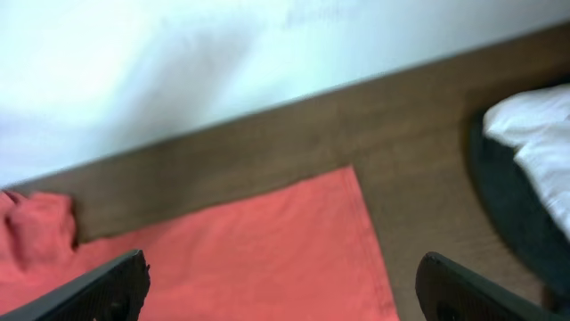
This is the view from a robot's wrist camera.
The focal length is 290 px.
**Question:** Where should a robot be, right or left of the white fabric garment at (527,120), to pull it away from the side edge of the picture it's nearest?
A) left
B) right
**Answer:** A

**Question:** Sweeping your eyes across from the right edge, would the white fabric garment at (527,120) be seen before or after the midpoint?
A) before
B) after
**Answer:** A

